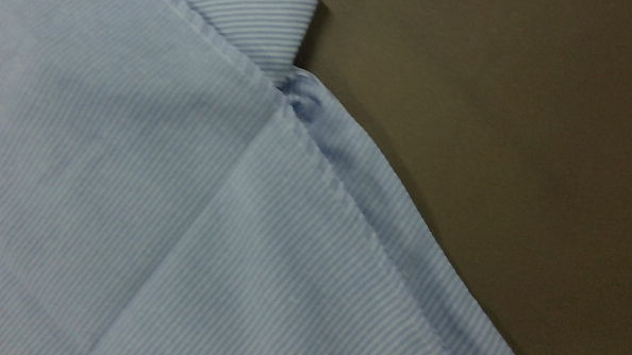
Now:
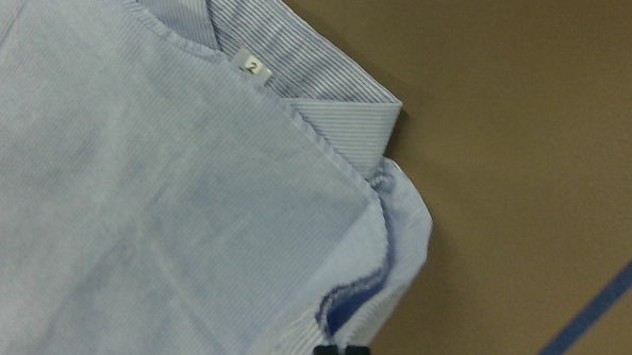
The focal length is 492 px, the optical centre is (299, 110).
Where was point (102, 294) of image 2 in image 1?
out of view
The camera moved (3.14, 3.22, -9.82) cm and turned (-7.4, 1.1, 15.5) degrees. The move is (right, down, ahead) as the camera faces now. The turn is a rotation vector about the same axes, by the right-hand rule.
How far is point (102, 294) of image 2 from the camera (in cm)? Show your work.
Match in image 1: out of view, so can't triangulate
Depth ≈ 29.4 cm
